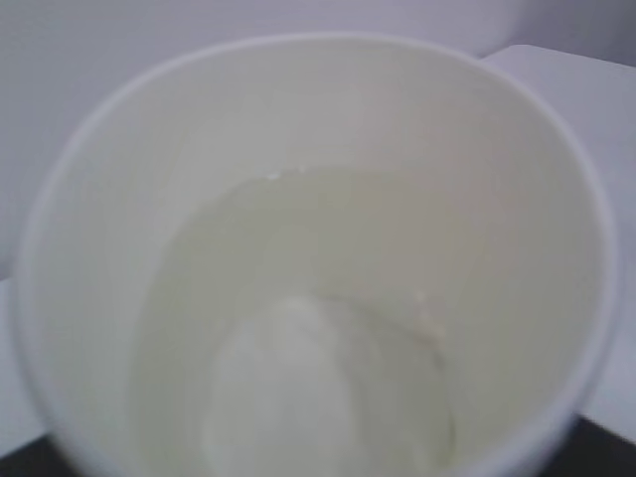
Tell me how far into the scene pixel (116, 36) sits, measured from the camera. No need to be exact.
Looking through the camera, pixel (116, 36) is about 350 mm away.
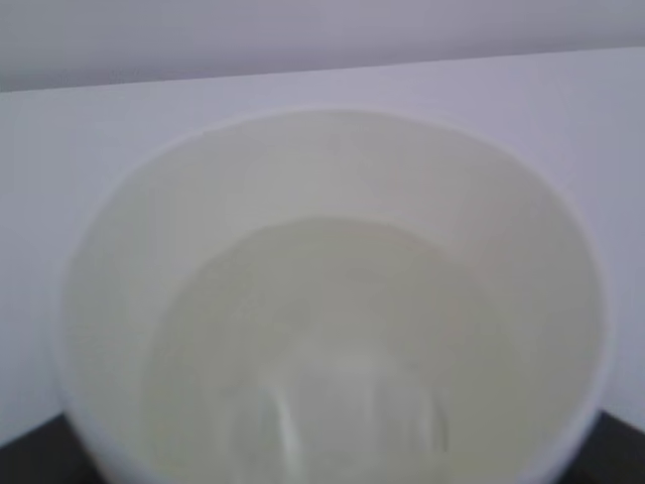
Tell me how far into the scene pixel (437, 109) sits, measured from the camera. No need to be exact.
Looking through the camera, pixel (437, 109) is about 278 mm away.
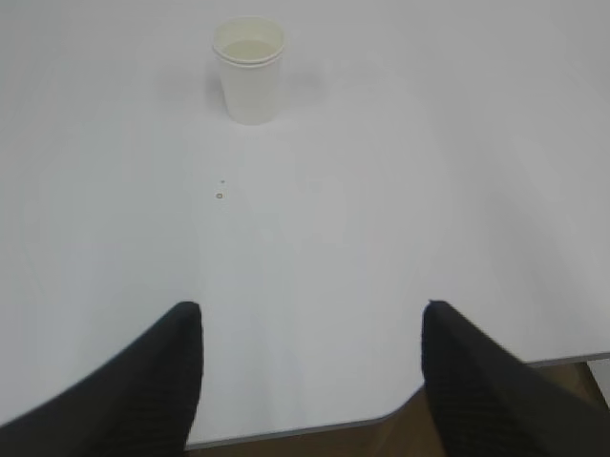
Tell me how far into the scene pixel (162, 435) sits, measured from the camera. No need to be exact.
Looking through the camera, pixel (162, 435) is about 88 mm away.
